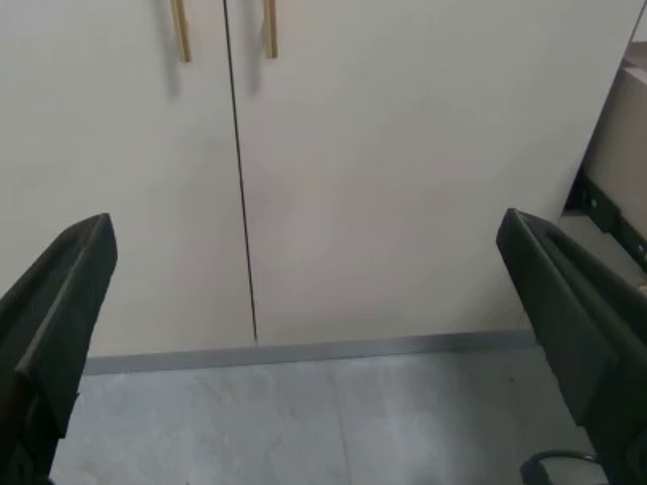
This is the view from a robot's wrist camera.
Query: how far away is the spot at (620, 115) from the cupboard doors at pixel (402, 150)
Roughly is fine.
Result: The distance is about 24 cm.
Query: What's the as-the-crow-flies distance from the floor at pixel (290, 422) to the spot at (80, 164)? Roughly is fine.
Result: 51 cm
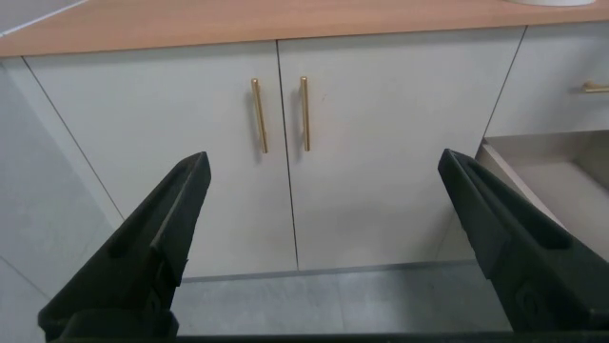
Query: how far away is the cabinet doors at pixel (281, 143) from the spot at (166, 157)
Roughly is fine.
Result: The distance is about 24 cm.
Query: What's the as-the-crow-flies distance from the spot at (116, 29) to the spot at (258, 202)? Roughly is fine.
Result: 43 cm
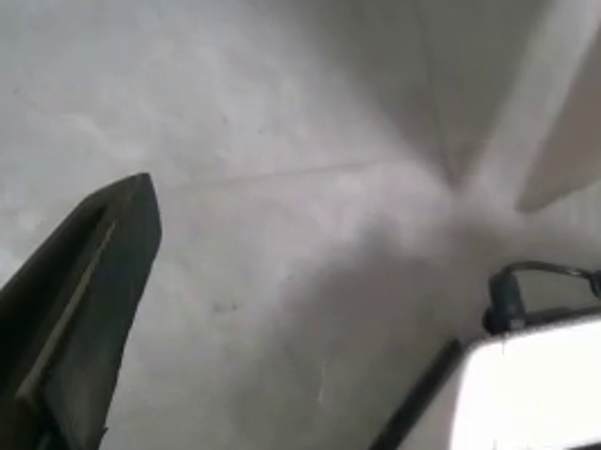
Query: how far away is the spot at (320, 304) from the floor at pixel (226, 109)
Roughly is fine.
Result: The distance is about 24 cm.
Query: What's the as-the-crow-flies distance from the spot at (338, 257) to the spot at (550, 372)? Roughly is fine.
Result: 33 cm
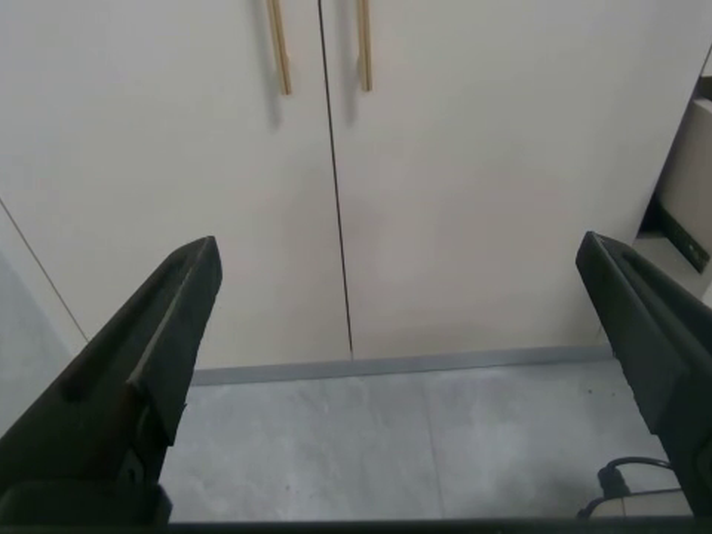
Query: how far away is the spot at (153, 117) from the cabinet doors at pixel (488, 177)
Roughly is fine.
Result: The distance is about 40 cm.
Query: What's the as-the-crow-flies distance from the spot at (448, 166) to the spot at (393, 186)? Roughly is fine.
Result: 7 cm
